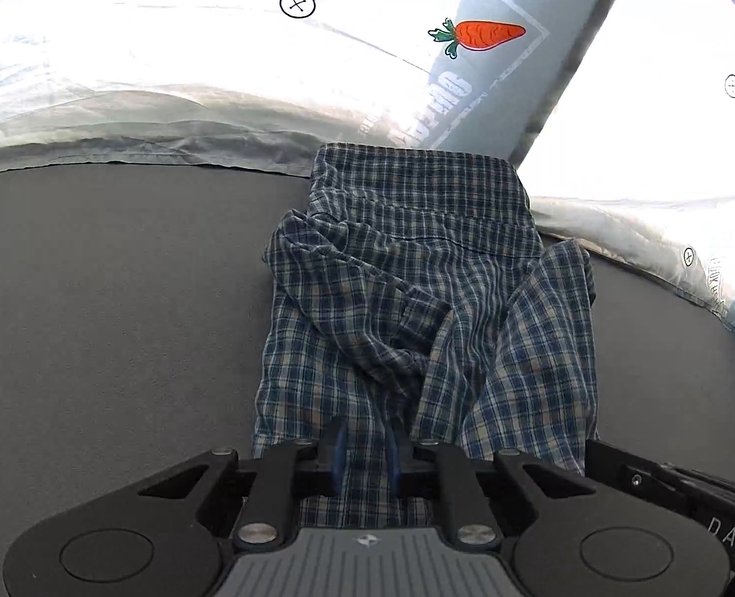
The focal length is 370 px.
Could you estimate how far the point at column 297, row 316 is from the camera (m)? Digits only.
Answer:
0.210
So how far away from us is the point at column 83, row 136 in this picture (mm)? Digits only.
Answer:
283
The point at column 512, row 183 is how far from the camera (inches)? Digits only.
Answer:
12.1
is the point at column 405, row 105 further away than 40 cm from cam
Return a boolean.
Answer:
false
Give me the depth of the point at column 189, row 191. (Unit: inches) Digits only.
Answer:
12.6
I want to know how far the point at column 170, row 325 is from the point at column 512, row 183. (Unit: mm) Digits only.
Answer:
306
